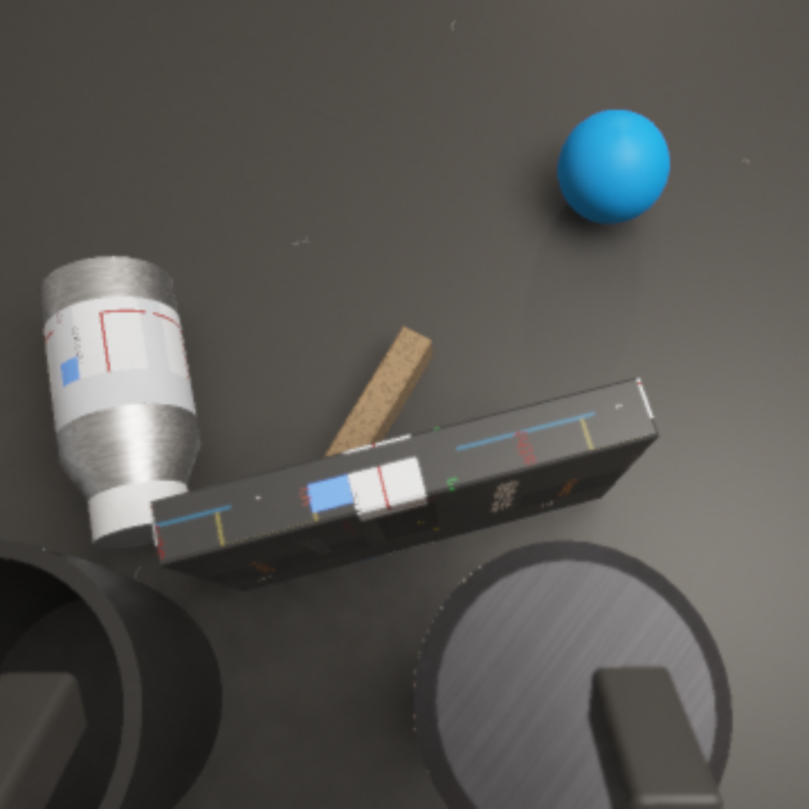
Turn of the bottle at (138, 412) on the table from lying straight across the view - 76°
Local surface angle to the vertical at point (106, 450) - 64°
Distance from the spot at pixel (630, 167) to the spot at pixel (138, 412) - 0.180 meters
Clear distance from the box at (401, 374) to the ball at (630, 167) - 0.073 meters
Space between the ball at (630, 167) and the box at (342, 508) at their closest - 0.083 meters
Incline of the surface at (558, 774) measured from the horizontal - 0°
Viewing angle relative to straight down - 18°
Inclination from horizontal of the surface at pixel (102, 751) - 0°
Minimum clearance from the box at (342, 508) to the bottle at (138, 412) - 0.010 meters
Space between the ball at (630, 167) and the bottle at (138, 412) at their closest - 0.144 meters
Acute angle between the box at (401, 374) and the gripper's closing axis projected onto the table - 60°
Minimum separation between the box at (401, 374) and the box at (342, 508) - 0.009 meters
